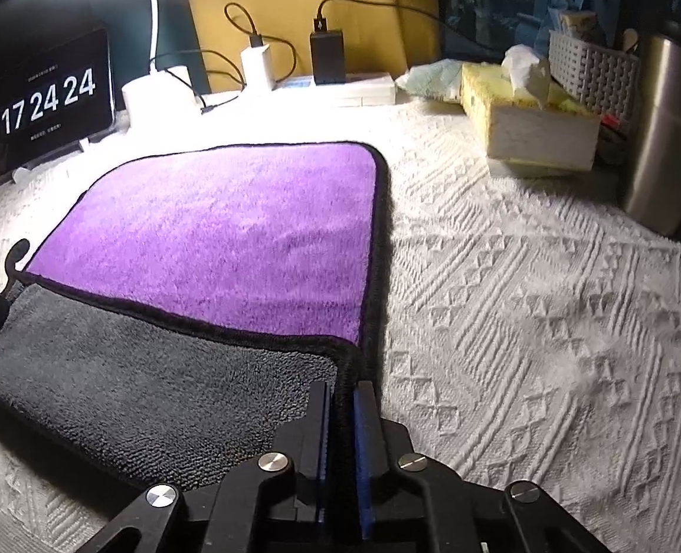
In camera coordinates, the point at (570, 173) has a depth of 27 centimetres.
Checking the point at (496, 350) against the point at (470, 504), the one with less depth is the point at (470, 504).
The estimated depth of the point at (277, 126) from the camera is 37 centimetres.
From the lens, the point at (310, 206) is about 25 centimetres away.
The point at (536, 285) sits 19 centimetres from the camera.
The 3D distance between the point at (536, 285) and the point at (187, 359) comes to 19 centimetres.
